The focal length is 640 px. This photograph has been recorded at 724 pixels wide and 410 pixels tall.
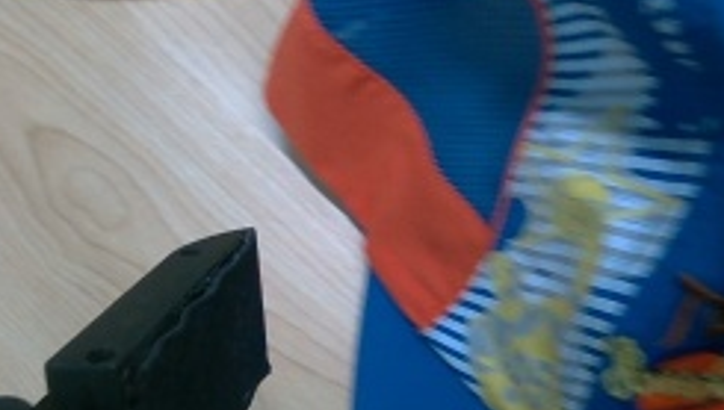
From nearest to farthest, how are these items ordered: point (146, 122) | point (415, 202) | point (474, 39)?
point (474, 39), point (415, 202), point (146, 122)

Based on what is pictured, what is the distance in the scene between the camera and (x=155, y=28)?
8.87 inches

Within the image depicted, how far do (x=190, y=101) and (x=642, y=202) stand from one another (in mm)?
149

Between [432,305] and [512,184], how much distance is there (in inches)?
1.53

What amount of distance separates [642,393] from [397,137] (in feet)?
0.291

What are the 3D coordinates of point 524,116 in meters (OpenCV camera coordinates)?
(0.036, -0.020, 0.139)

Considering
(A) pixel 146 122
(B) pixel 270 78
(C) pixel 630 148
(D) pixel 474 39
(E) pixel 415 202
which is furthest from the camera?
(A) pixel 146 122

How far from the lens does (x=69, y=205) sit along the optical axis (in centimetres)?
20.3

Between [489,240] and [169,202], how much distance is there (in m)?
0.102

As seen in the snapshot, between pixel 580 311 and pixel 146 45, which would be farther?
pixel 146 45

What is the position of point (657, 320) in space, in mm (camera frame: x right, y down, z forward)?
(53, 21, 108)

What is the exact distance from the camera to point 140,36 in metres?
0.224

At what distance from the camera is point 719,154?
0.337 ft

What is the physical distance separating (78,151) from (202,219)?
1.79 inches

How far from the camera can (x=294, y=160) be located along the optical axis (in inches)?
7.98

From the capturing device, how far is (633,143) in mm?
116

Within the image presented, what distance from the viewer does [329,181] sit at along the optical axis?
0.190 meters

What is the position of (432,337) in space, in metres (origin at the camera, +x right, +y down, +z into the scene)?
(0.018, 0.033, 0.159)

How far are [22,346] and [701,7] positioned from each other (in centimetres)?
18.6

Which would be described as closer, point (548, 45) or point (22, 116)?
point (548, 45)

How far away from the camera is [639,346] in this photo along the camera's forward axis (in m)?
0.112

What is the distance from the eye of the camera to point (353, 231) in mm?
192

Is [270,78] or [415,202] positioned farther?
[270,78]
